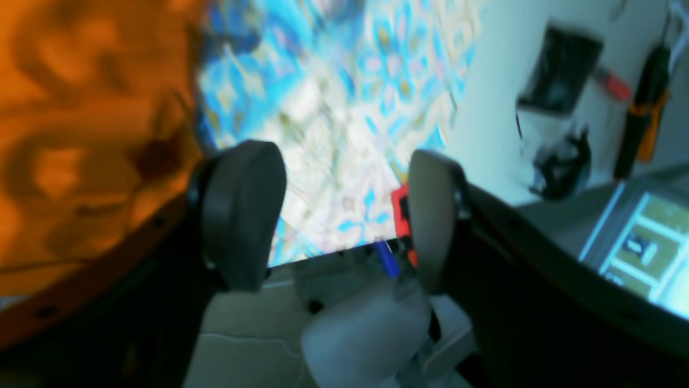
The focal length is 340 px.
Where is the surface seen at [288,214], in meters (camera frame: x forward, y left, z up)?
(0.257, 0.042, -0.016)

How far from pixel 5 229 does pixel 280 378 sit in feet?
5.105

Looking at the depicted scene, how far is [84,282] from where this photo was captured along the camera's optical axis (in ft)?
0.197

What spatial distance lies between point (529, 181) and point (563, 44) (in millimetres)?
166

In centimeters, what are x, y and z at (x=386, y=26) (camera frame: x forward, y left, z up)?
(23.2, -2.8, 11.2)

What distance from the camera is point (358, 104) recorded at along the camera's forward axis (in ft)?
0.815

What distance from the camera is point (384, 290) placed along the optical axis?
89.0cm

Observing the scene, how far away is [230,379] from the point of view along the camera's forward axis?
1.332m

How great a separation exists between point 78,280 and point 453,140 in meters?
0.310

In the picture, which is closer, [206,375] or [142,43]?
[142,43]

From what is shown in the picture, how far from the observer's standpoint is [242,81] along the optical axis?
19.6cm

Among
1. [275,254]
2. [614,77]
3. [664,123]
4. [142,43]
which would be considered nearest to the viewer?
[142,43]

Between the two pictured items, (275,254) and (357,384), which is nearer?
(275,254)

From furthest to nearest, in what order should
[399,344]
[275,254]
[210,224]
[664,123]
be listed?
[399,344], [664,123], [275,254], [210,224]

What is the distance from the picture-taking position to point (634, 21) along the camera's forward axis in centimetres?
41.9

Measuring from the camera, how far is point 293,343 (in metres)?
1.442

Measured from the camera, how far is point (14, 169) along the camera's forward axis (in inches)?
5.98

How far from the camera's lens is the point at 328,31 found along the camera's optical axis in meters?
0.211

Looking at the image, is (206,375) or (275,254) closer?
(275,254)

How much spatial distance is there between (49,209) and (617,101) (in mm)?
613

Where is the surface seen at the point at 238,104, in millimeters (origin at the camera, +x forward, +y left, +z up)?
(201, 63, 53)

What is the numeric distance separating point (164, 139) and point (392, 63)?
161 millimetres

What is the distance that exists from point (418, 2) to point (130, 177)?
8.41 inches
